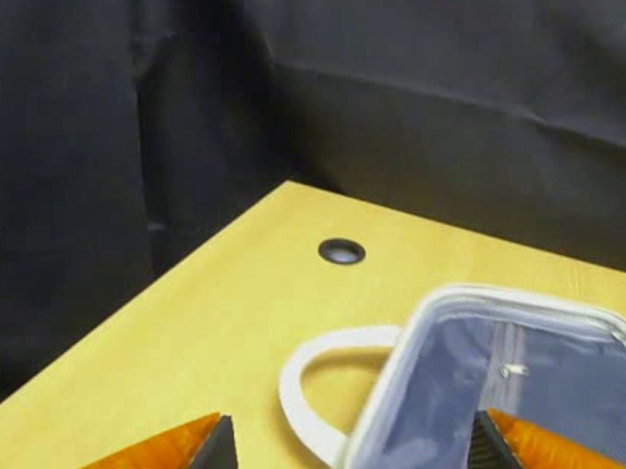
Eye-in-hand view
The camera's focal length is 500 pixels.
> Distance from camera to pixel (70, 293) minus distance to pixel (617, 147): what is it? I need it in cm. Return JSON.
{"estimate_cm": 21.3}
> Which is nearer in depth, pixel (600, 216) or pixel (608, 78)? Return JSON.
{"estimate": "pixel (608, 78)"}
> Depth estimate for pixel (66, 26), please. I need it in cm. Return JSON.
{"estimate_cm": 53.3}
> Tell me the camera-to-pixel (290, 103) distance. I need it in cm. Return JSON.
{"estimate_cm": 63.4}
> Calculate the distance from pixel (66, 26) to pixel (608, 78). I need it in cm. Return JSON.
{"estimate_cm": 68.8}
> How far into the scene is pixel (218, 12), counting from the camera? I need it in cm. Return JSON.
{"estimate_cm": 59.2}
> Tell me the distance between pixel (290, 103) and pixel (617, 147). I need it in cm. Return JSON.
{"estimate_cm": 42.9}
